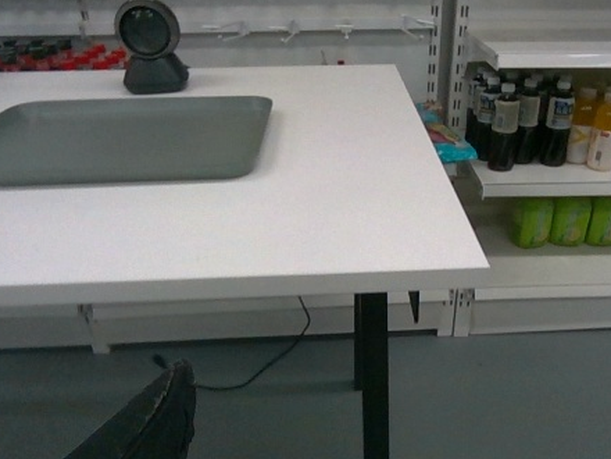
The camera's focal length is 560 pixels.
The camera is separated from the surface at (551, 244) by 153 centimetres.
Looking through the camera, the surface at (270, 9) is about 146 centimetres away.
Of the surface at (454, 106) and the surface at (218, 266), the lower depth value goes to the surface at (218, 266).
The surface at (445, 18) sits 147 centimetres from the camera.
The estimated distance from the surface at (270, 9) to the surface at (551, 244) is 100 centimetres.
The z-distance from the camera to the surface at (456, 15) is 146 centimetres.
In camera coordinates, the surface at (95, 29) has a depth of 151 centimetres.
